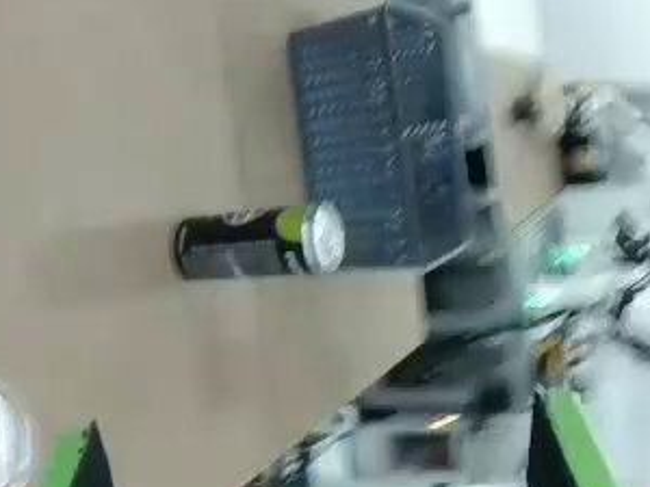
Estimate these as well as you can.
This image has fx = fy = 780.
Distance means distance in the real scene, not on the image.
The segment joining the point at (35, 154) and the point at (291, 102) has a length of 40.6 cm.
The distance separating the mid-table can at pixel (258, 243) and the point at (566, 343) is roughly 236.9 cm.
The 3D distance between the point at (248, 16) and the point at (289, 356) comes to 36.9 cm.
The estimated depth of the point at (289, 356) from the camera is 83.8 cm.
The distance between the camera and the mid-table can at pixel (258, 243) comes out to 62.7 cm.
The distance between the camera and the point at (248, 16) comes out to 81.3 cm.
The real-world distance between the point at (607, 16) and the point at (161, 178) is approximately 377.1 cm.
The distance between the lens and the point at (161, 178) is 66.0 cm.
